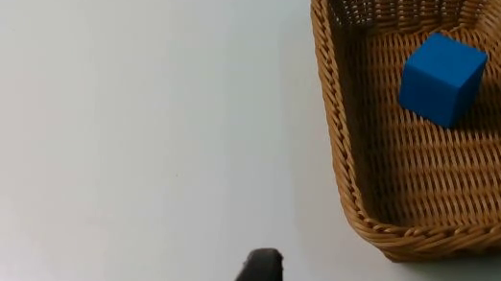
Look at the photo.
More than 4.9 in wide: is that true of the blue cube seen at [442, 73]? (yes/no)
No.
